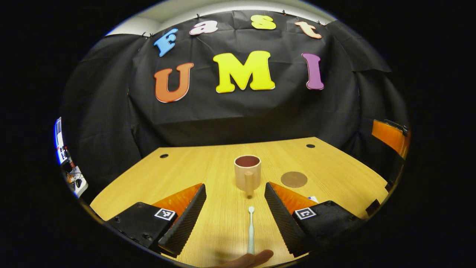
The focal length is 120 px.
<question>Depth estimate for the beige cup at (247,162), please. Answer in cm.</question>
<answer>34</answer>
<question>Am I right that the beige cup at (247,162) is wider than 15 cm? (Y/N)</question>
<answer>N</answer>
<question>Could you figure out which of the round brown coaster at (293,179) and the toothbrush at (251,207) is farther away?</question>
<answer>round brown coaster</answer>
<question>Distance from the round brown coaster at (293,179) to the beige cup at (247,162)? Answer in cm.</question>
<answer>17</answer>
